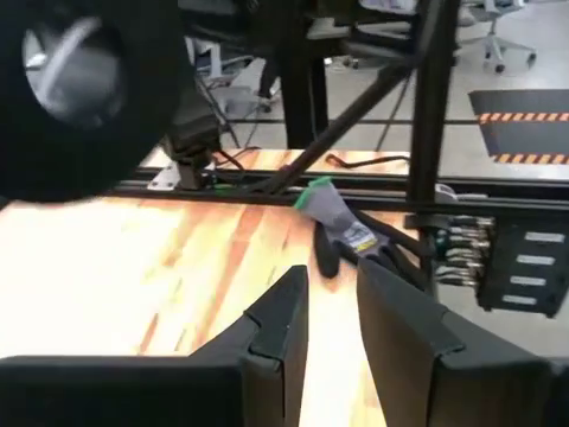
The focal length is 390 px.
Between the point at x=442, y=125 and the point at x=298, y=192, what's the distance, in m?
0.235 m.
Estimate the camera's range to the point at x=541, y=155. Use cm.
189.9 cm.
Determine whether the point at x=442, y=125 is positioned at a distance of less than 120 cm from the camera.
Yes.
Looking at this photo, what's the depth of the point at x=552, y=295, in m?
0.569 m.
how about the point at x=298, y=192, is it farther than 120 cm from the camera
No.
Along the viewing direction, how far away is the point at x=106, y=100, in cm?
10.4 cm.
